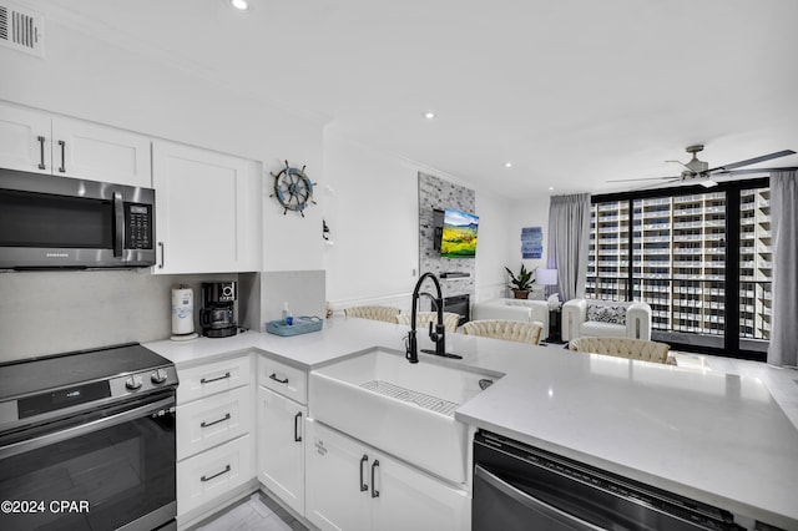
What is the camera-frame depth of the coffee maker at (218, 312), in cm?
228.5
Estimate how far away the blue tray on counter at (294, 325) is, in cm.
243.2
